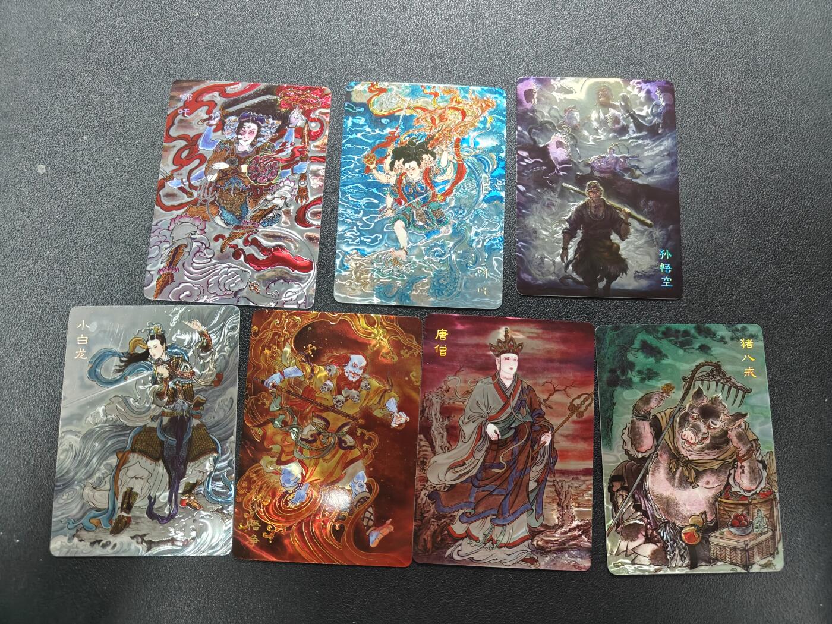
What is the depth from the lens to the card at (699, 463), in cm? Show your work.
Edges: (688, 324), (688, 572)
Physical size across the view ≈ 9.1 cm
Size in pixels = 572 - 324 = 248 px
Focal length ≈ 580 px
Depth = focal length · physical size / size in pixels = 580 · 9.1 / 248 = 21.3 cm
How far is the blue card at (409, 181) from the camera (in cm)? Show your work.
Edges: (419, 83), (420, 306)
Physical size across the view ≈ 8.6 cm
Size in pixels = √((420 - 419)² + (306 - 83)²) = 223 px
Depth = focal length · physical size / size in pixels = 580 · 8.6 / 223 = 22.4 cm
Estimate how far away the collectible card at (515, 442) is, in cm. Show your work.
Edges: (502, 316), (502, 567)
Physical size across the view ≈ 9.1 cm
Size in pixels = 567 - 316 = 251 px
Depth = focal length · physical size / size in pixels = 580 · 9.1 / 251 = 21.0 cm
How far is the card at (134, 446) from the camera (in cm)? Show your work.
Edges: (145, 306), (145, 555)
Physical size across the view ≈ 8.9 cm
Size in pixels = 555 - 306 = 249 px
Depth = focal length · physical size / size in pixels = 580 · 8.9 / 249 = 20.7 cm
